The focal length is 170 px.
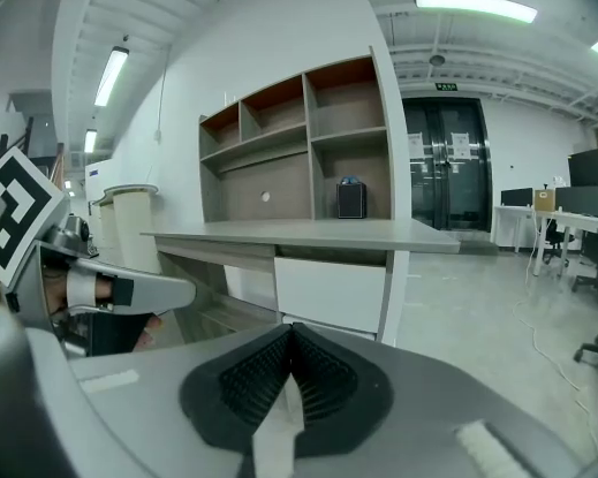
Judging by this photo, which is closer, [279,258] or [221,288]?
[279,258]

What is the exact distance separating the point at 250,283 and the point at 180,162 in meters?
1.081

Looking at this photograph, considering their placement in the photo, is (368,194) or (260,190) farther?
(260,190)

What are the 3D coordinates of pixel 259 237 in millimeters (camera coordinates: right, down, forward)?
(-67, -2, 291)

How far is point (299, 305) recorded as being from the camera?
1.059 feet

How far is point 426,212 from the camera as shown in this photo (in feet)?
8.715

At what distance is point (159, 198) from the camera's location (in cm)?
137.5

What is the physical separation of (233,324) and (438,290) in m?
1.775

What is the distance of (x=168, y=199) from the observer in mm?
1290

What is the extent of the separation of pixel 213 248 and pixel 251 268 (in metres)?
0.129

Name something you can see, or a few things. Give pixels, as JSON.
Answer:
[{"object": "long wood-grain desk", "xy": [304, 233]}]

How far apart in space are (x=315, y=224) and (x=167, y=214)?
1.523 m

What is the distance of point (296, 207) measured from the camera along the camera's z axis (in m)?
0.749

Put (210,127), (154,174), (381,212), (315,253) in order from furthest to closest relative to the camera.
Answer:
(154,174) → (210,127) → (381,212) → (315,253)

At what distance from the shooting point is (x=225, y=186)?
0.904 metres

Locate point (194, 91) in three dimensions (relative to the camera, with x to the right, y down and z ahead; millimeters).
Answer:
(-775, -1113, 942)

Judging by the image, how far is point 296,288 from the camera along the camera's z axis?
31.7 centimetres

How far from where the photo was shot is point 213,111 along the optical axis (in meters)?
0.886
